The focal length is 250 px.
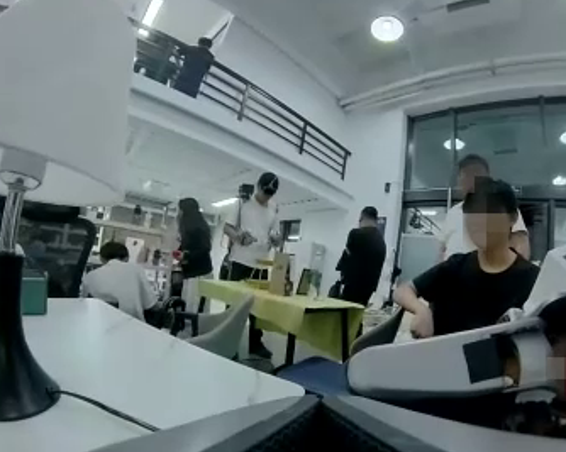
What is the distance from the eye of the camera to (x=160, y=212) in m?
3.189

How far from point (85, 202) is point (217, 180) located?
15.242 ft

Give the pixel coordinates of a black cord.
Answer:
(126, 417)

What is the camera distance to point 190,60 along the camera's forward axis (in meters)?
3.367

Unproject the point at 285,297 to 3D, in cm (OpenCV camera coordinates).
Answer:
(1.0, 42.1, 148.4)

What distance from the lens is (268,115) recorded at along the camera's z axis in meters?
4.183

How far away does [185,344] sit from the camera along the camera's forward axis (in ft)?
1.359

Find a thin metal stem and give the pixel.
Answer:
(12, 205)

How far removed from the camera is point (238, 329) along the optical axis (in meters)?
0.933

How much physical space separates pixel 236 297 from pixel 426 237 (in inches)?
146.71

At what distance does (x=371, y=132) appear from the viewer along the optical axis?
16.645 feet

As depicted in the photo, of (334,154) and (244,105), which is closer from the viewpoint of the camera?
(244,105)

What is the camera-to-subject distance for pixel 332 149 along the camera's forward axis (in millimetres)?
5116

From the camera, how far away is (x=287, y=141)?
4.377m

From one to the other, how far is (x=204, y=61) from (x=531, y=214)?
5270 millimetres

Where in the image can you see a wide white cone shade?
(27,78)

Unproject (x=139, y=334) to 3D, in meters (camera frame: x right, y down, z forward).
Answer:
(-0.274, 0.191, 0.427)

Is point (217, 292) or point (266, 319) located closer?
point (266, 319)

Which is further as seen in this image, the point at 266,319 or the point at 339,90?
the point at 339,90

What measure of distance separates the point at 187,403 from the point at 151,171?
4854mm
